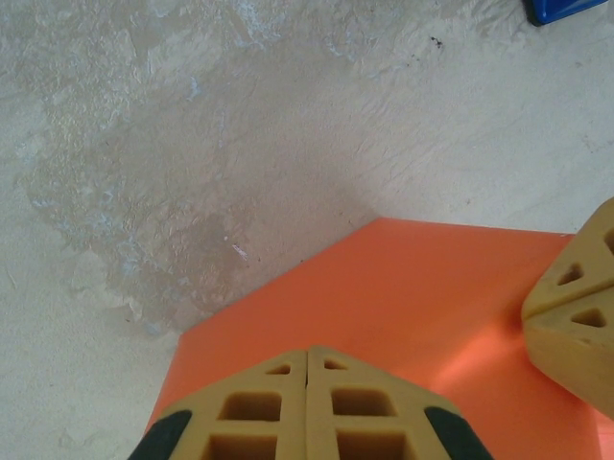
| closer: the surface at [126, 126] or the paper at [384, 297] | paper at [384, 297] |
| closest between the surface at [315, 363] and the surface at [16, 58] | surface at [315, 363] |
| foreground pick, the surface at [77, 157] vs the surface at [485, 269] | surface at [485, 269] |
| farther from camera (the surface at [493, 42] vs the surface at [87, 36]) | surface at [493, 42] |
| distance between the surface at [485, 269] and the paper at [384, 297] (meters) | 0.035 |
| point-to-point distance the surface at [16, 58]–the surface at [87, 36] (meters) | 0.038 |
